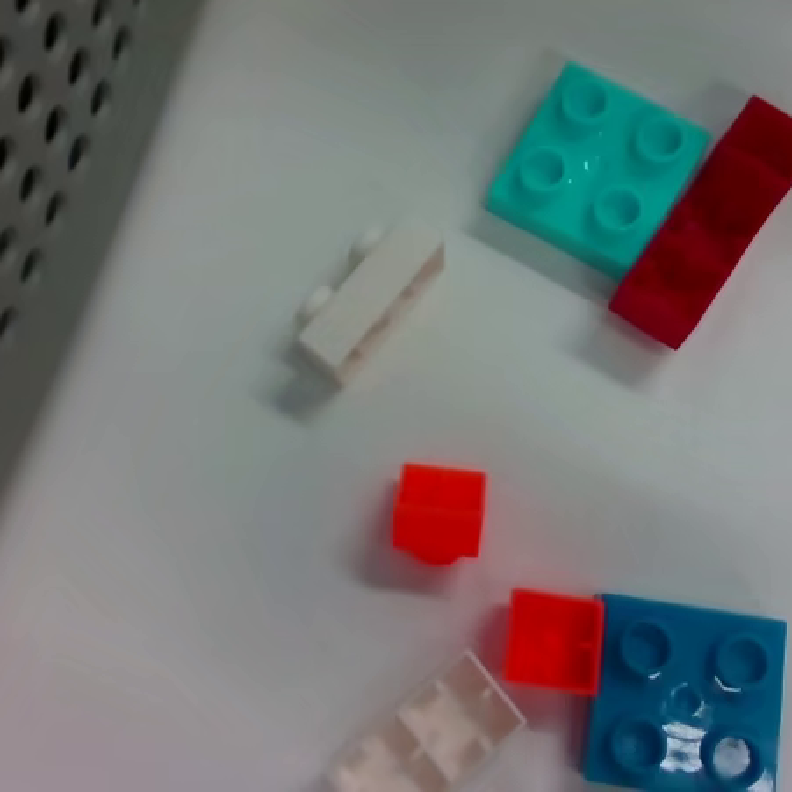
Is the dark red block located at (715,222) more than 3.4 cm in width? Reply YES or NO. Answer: NO
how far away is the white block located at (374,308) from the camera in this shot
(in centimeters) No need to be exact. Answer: 19
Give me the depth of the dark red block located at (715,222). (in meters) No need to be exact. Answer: 0.20
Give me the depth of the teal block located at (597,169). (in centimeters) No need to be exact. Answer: 20
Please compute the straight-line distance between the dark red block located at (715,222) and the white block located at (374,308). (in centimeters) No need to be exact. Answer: 7
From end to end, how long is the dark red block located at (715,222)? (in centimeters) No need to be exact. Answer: 5
